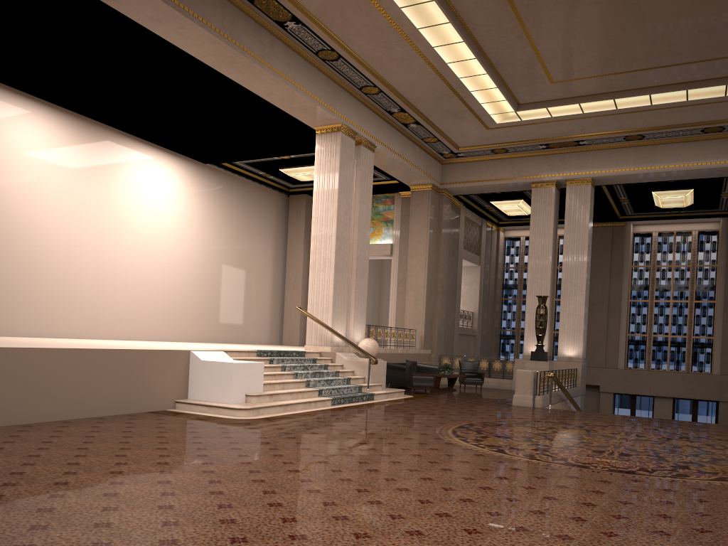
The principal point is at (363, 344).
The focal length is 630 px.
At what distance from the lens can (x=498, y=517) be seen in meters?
4.65

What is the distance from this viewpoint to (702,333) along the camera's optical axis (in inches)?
921

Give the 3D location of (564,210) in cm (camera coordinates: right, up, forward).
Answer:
(726, 486, 2271)

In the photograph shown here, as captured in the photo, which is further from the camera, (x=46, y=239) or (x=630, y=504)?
(x=46, y=239)

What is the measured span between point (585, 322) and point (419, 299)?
5.05 meters

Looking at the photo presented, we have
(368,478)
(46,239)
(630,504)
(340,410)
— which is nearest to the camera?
(630,504)

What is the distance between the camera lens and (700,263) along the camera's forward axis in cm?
2345

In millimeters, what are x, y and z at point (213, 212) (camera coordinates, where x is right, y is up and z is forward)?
(-4627, 4061, 19275)

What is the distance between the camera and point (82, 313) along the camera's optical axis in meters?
15.3

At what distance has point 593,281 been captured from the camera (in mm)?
24597

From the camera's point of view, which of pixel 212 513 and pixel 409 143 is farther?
pixel 409 143

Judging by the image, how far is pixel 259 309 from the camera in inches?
848

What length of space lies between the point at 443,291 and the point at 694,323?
33.5 feet

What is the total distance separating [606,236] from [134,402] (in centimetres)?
2038

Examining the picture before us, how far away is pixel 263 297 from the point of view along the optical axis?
21692 millimetres

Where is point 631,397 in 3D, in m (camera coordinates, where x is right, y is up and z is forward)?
(10.25, -2.00, 24.00)

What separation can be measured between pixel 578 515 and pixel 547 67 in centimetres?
1177

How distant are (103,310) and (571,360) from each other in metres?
13.0

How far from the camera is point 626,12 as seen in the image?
37.2ft

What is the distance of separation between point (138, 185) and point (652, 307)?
18914 millimetres

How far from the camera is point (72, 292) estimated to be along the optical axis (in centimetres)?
1505

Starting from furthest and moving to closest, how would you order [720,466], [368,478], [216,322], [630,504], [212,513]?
[216,322] → [720,466] → [368,478] → [630,504] → [212,513]

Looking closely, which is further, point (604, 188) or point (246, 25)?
point (604, 188)
